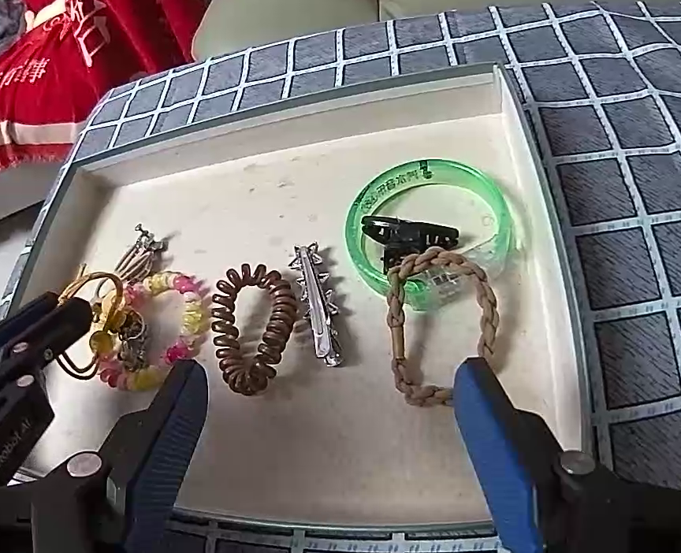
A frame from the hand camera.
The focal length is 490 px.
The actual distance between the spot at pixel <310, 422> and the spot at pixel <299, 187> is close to 12.9 cm.
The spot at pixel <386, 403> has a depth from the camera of 18.8 cm.
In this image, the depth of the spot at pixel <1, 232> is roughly 136.5 cm.
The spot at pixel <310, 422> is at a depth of 19.3 cm.
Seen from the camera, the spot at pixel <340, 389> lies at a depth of 19.6 cm.
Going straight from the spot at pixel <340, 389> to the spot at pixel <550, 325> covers 8.9 cm.
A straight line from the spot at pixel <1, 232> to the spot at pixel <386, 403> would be 167.7 cm long.
